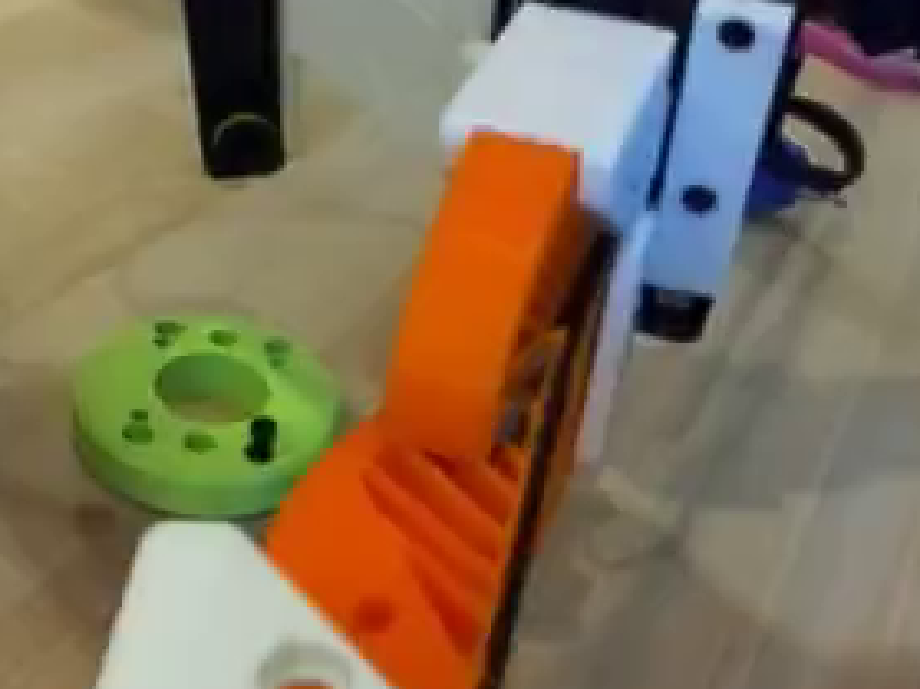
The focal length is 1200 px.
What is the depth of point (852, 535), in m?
0.446
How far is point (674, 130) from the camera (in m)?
0.260
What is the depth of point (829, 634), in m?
0.402
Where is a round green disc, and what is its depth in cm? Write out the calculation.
Location: (206, 393)
Edge pixels: (74, 417), (337, 417)
Span in the image = 337 - 74 = 263 px
Real span ≈ 8.4 cm
Distance from the camera = focal length * real span / span in the image = 1200 * 8.4 / 263 = 38.3 cm
